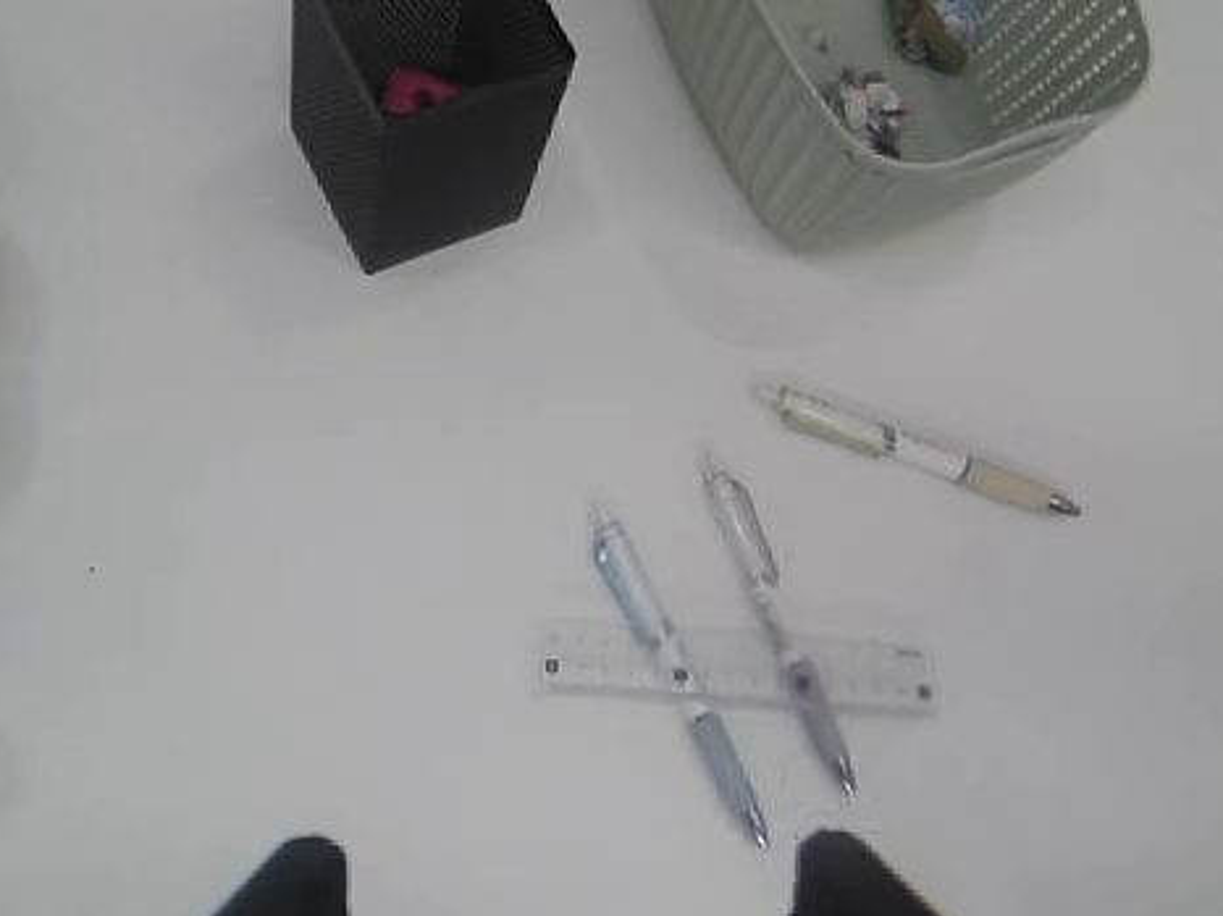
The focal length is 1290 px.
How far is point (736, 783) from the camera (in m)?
0.48
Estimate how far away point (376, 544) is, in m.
0.49
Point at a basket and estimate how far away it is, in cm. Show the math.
Pixel: (1056, 66)
Opposite edges: (707, 124), (1100, 124)
Size in pixels = 1100 - 707 = 393 px
True size: about 15.0 cm
Distance = focal length * true size / size in pixels = 1290 * 15.0 / 393 = 49.2 cm
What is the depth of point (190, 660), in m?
0.46
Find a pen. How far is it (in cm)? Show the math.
Pixel: (618, 565)
Opposite edges: (593, 515), (764, 846)
Size in pixels = sqrt((764 - 593)^2 + (846 - 515)^2) = 373 px
True size: about 14.2 cm
Distance = focal length * true size / size in pixels = 1290 * 14.2 / 373 = 49.1 cm
